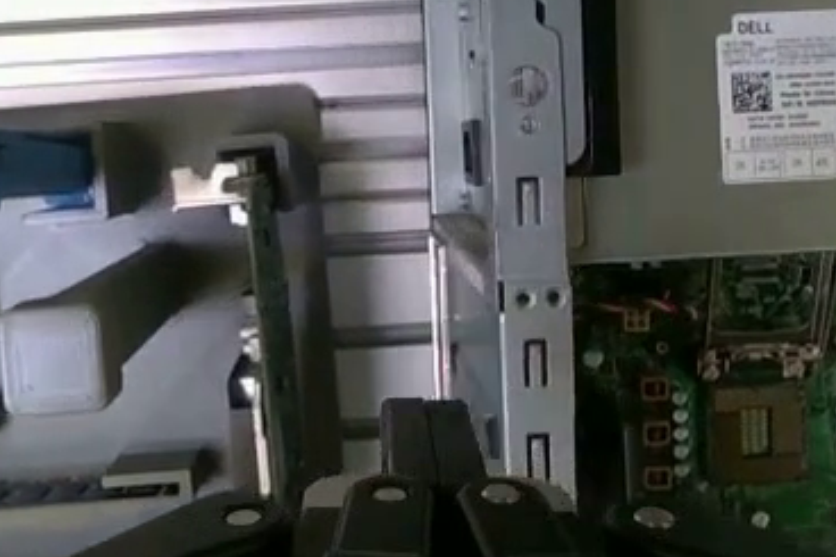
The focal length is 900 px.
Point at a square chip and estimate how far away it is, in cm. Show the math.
Pixel: (757, 424)
Edges: (709, 434), (805, 434)
Span in pixels = 805 − 709 = 96 px
Real span ≈ 4.0 cm
Distance = focal length × real span / span in pixels = 900 × 4.0 / 96 = 37.5 cm
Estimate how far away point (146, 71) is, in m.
0.377
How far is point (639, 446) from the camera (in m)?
0.366
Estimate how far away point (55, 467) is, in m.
0.372
